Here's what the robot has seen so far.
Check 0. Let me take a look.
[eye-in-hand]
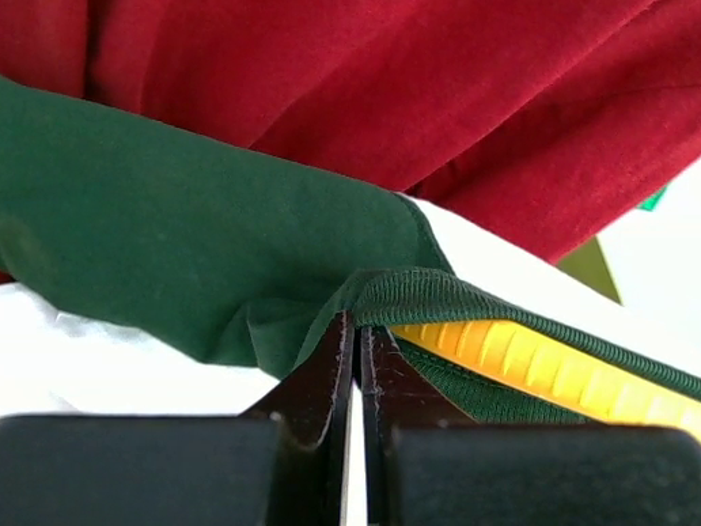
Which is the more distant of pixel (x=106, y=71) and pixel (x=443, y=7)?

pixel (x=106, y=71)

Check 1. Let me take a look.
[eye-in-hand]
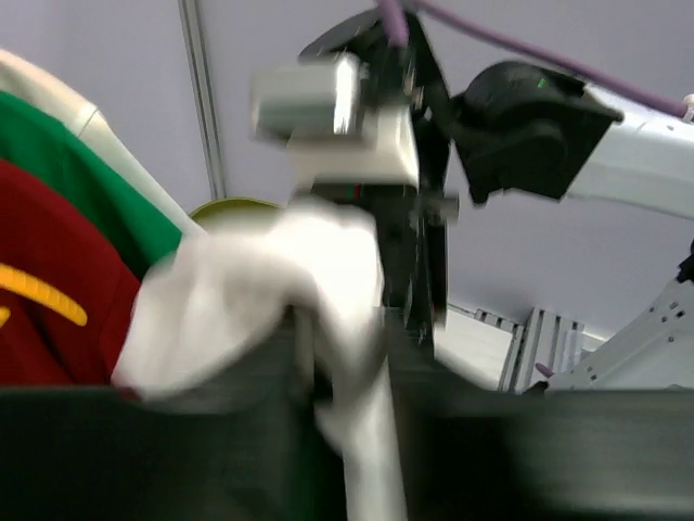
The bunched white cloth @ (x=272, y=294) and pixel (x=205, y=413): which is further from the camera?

bunched white cloth @ (x=272, y=294)

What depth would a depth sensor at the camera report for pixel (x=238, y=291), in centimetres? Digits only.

11

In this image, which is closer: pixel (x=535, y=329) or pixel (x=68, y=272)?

pixel (x=68, y=272)

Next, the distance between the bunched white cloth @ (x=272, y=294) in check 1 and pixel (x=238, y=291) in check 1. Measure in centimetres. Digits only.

1

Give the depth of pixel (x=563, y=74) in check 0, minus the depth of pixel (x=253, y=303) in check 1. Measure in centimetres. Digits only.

6

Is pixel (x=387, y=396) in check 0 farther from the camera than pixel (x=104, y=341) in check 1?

No.

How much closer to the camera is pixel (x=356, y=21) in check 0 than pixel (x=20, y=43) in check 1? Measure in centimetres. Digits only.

37

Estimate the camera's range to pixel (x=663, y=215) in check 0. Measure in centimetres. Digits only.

67

